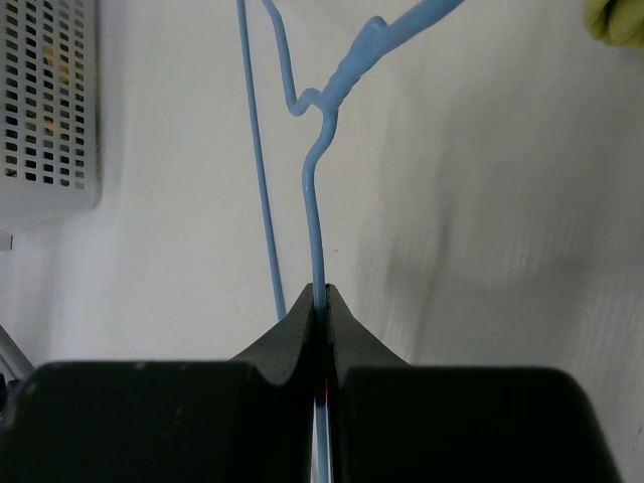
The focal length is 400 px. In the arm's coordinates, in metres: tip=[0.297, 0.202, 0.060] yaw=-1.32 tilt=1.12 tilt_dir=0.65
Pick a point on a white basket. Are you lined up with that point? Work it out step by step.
White basket: pixel (47, 163)
Where the gripper would land, going straight down: (387, 287)
Offset right in the picture ~ -0.278 m
Offset up in the picture ~ 0.100 m
Picture right, in the arm's axes = (cos(yaw), sin(yaw)) = (cos(-1.32), sin(-1.32)) = (0.248, -0.969)
Picture up, in the arm's axes = (-sin(yaw), cos(yaw)) = (0.969, 0.248)
Move = offset right * picture right + offset up * picture up = -0.278 * (0.248, -0.969) + 0.100 * (0.969, 0.248) = (0.028, 0.294) m
Goal = tip + move = (0.297, 0.202) + (0.028, 0.294) = (0.325, 0.496) m
Distance to move = sqrt(0.028**2 + 0.294**2) = 0.295 m
Lined up (within 0.02 m)? 0.295 >= 0.02, so no
